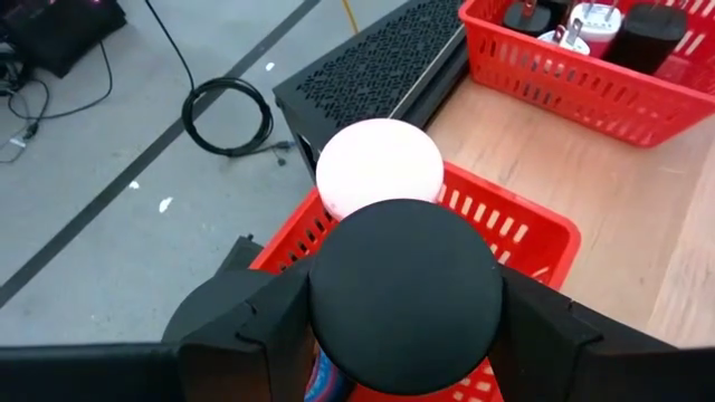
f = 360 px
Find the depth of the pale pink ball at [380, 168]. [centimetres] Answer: 12.3 cm.
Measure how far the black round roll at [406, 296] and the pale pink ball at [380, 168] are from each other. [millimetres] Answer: 53 mm.
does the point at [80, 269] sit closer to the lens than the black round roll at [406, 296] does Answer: No.
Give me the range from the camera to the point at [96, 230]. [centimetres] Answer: 128.2 cm.
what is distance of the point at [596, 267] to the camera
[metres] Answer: 0.197 m.
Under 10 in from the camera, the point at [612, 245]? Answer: Yes.
